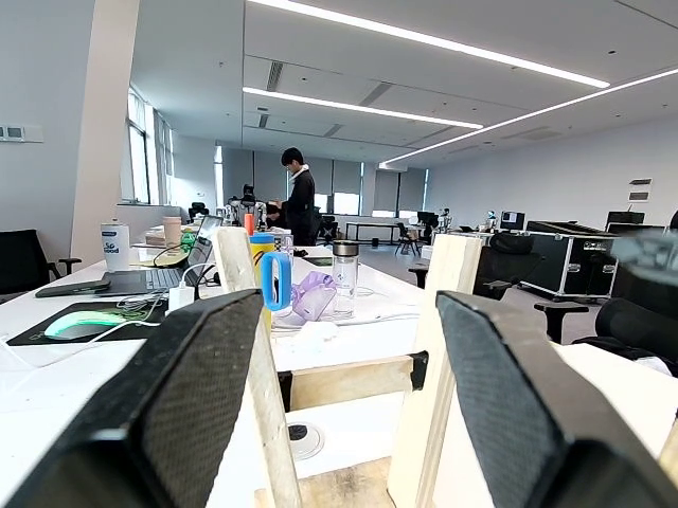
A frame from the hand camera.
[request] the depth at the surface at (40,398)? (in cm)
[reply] 40.2 cm from the camera.
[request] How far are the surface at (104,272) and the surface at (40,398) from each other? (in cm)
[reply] ~86.4 cm
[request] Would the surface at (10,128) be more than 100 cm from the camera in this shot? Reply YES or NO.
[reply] YES
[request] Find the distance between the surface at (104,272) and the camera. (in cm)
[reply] Depth: 111.8 cm.
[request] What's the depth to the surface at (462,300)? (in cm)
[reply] 8.6 cm.
